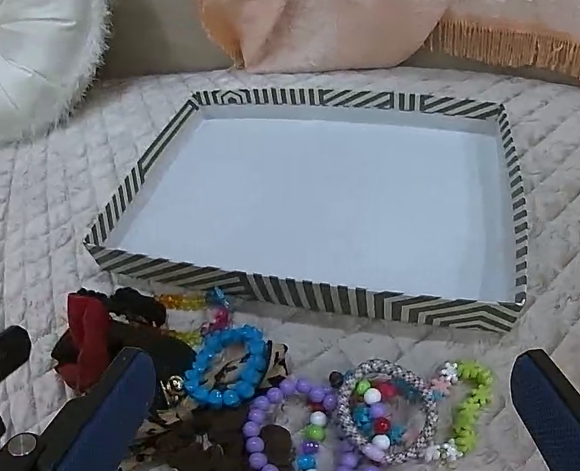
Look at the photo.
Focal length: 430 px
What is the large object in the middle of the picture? It's an empty, shallow box or tray with a white inside and a striped rim.
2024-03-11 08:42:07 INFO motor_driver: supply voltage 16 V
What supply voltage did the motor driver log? The motor driver logged a supply voltage of 16 V.
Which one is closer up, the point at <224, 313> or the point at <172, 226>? point at <224, 313>
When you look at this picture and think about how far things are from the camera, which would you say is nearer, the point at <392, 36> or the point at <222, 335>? point at <222, 335>
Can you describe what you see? I see an open striped box on a pale quilted surface, with colourful beaded bracelets and dark fabric items in front of it and cushions or covers behind.
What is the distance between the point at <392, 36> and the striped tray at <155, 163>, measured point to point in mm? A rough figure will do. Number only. 305
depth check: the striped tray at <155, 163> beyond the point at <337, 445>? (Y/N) Y.
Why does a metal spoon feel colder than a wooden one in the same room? Metal conducts heat away from your hand faster than wood does.
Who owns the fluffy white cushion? Can't tell from the photo.
